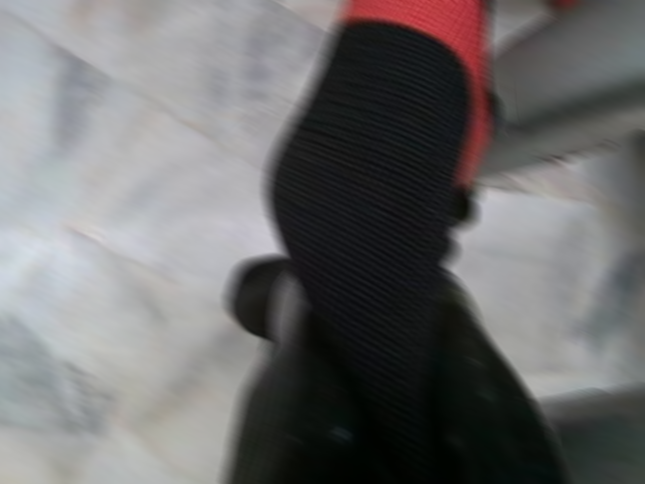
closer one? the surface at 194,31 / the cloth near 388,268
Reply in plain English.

In the comparison between the surface at 194,31 and the cloth near 388,268, the closer to the camera is the cloth near 388,268.

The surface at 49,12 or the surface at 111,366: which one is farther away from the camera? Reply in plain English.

Of the pair the surface at 49,12 and the surface at 111,366, the one farther out is the surface at 49,12.

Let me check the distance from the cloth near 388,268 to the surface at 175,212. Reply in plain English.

From the cloth near 388,268 to the surface at 175,212 it is 32.1 inches.

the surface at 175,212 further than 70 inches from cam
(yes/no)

no

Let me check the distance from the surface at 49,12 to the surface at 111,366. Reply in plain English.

A straight line from the surface at 49,12 to the surface at 111,366 would be 25.9 inches long.

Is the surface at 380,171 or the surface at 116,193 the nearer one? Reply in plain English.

Looking at the surface at 380,171 and the surface at 116,193, what sits nearer the lens is the surface at 380,171.

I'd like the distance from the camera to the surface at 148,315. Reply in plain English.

Relative to the camera, the surface at 148,315 sits at a depth of 31.3 inches.

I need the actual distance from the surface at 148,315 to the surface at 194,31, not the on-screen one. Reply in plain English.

The surface at 148,315 and the surface at 194,31 are 20.9 inches apart.

